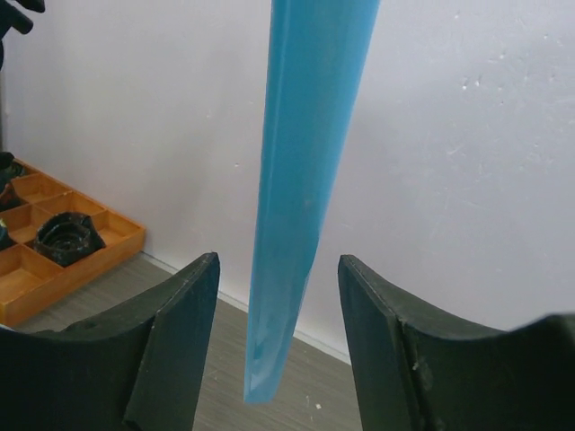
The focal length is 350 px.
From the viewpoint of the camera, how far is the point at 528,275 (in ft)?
1.62

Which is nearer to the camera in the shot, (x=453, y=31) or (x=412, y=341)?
(x=412, y=341)

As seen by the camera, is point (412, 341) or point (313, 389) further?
point (313, 389)

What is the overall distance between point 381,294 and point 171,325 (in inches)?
2.19

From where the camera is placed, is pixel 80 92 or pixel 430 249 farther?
pixel 80 92

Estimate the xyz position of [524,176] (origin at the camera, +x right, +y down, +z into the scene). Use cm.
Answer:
(31.4, -5.6, 45.3)

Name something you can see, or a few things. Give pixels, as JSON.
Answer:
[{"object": "lid", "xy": [305, 180]}]

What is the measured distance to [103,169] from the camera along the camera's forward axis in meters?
0.65

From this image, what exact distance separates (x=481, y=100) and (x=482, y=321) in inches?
12.91

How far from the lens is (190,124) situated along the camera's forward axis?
568 mm

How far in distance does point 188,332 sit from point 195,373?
0.02 meters

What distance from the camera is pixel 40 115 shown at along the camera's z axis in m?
0.65

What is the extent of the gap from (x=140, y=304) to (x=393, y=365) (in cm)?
6.3

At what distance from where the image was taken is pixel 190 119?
565 millimetres

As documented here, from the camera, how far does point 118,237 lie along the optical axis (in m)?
0.67

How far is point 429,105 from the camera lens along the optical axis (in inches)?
18.08

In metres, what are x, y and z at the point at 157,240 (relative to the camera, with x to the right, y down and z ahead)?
(-0.238, 0.039, 0.671)

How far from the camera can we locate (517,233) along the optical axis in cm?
48.0
